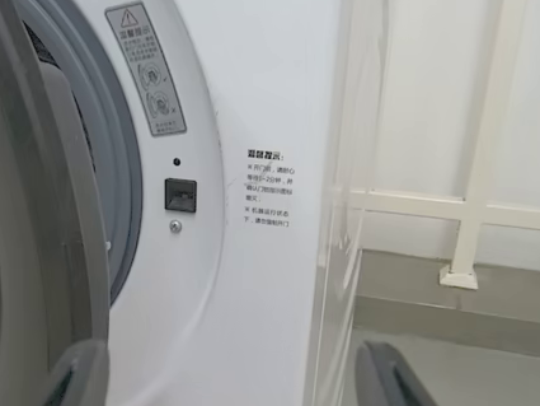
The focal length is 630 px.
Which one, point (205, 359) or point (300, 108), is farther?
point (205, 359)

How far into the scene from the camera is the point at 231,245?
1.362 ft

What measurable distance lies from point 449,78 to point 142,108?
1.050 m

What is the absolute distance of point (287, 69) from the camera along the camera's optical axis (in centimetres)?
38.0

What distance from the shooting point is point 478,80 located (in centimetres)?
134.7

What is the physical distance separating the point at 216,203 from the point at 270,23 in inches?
4.65

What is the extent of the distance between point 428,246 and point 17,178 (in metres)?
1.274

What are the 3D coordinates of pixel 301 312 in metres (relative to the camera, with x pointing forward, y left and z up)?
(0.416, -0.020, -0.074)

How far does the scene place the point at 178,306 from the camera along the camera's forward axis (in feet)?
1.497

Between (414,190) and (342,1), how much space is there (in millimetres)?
1087

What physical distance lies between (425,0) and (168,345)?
42.48 inches

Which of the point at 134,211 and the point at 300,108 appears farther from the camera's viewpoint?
the point at 134,211

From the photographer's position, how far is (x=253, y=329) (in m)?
0.427

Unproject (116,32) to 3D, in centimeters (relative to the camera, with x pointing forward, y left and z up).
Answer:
(41.7, 10.1, 10.8)

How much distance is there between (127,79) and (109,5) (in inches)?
1.79

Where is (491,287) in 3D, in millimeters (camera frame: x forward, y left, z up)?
(1362, -464, -182)

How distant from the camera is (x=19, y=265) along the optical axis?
0.290m

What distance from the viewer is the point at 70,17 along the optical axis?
421 mm

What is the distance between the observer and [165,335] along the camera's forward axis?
465mm

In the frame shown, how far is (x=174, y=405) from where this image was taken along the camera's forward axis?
46.0 centimetres
